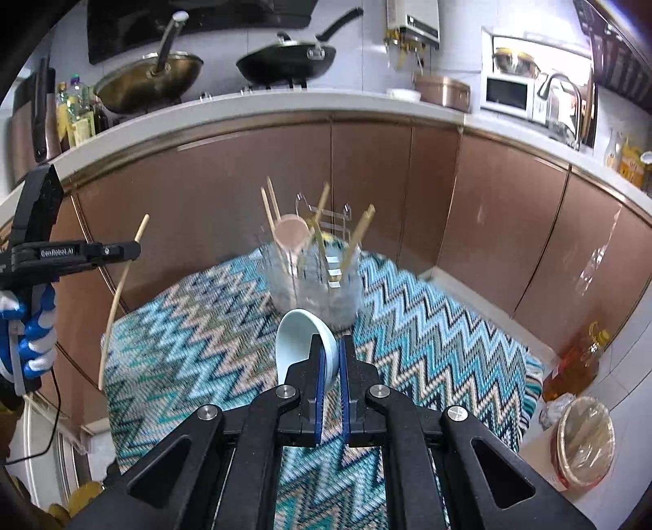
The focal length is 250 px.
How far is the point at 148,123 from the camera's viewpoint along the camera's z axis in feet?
0.923

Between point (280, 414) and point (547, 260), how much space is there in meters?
0.981

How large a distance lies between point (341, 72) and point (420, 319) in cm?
118.5

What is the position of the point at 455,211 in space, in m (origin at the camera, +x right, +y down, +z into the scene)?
(0.522, -0.280, 0.942)

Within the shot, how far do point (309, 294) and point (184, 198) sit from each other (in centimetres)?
31.4

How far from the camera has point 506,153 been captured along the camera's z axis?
0.647 meters

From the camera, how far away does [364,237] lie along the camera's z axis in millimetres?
756

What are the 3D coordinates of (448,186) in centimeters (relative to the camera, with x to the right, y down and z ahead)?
(47.0, -36.8, 88.5)

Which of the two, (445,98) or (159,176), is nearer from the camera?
(159,176)

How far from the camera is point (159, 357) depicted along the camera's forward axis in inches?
12.27

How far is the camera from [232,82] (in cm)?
71.2

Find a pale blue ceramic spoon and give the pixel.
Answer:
(302,338)

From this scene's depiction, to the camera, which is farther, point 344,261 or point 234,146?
point 234,146

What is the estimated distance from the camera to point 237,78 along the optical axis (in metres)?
0.712

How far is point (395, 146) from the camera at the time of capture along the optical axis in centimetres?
63.5

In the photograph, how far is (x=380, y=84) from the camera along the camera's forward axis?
3.439 ft

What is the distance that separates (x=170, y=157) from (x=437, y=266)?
3.755 feet

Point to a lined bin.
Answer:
(587, 440)

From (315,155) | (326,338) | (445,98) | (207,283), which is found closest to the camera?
(326,338)
